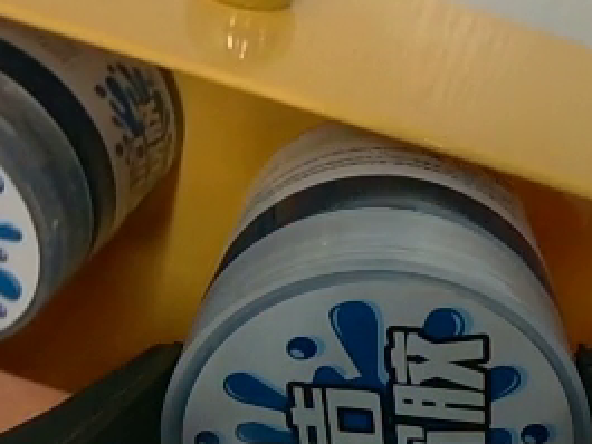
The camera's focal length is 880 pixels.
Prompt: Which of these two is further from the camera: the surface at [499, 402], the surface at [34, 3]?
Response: Farther: the surface at [34, 3]

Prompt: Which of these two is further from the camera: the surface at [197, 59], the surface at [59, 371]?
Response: Farther: the surface at [59, 371]

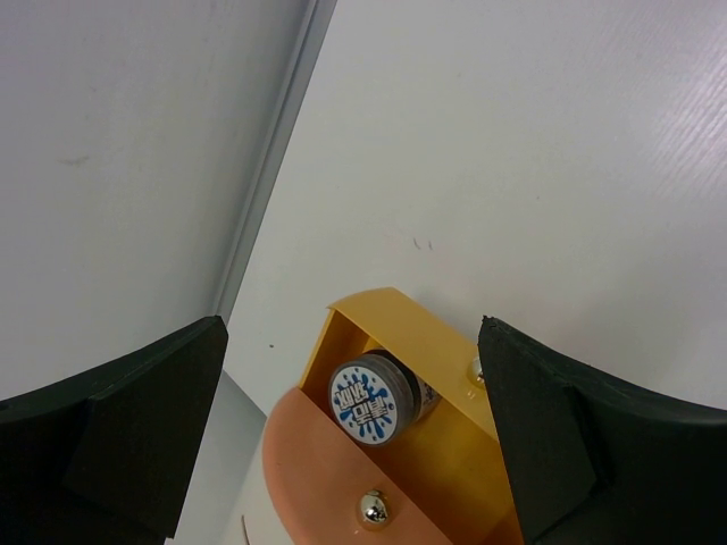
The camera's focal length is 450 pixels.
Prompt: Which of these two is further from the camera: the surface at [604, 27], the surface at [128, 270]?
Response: Farther: the surface at [128, 270]

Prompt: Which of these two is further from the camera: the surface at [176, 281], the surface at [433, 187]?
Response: Farther: the surface at [176, 281]

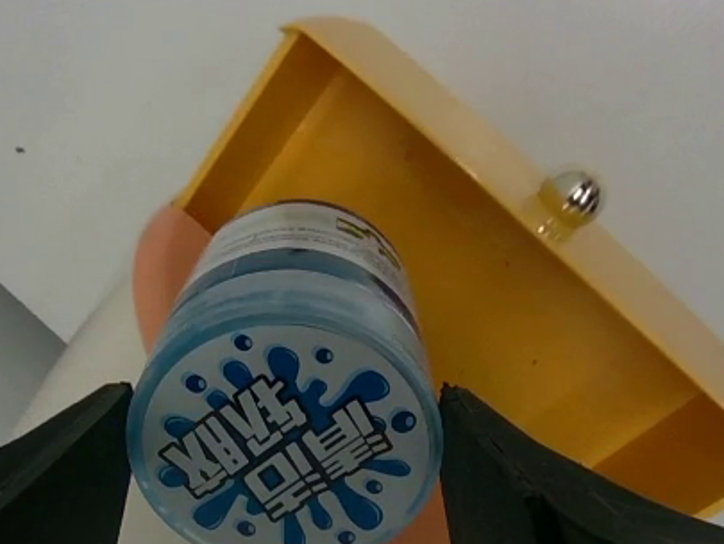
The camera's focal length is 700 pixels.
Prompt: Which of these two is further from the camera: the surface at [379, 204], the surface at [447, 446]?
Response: Farther: the surface at [379, 204]

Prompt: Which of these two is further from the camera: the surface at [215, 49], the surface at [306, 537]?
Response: Farther: the surface at [215, 49]

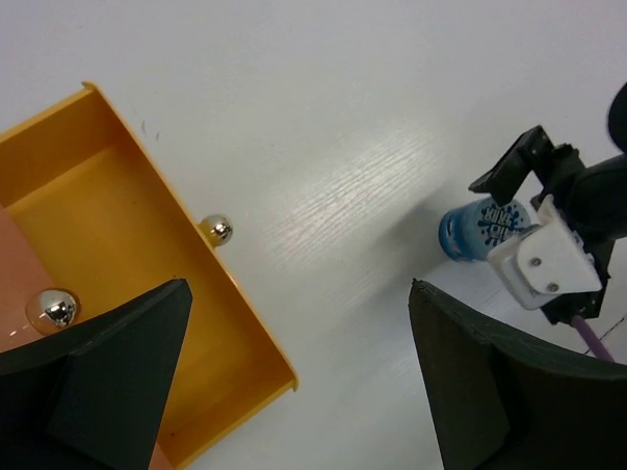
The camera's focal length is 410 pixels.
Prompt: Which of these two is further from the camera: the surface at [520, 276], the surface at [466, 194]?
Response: Farther: the surface at [466, 194]

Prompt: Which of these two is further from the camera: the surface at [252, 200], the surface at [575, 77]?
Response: Farther: the surface at [575, 77]

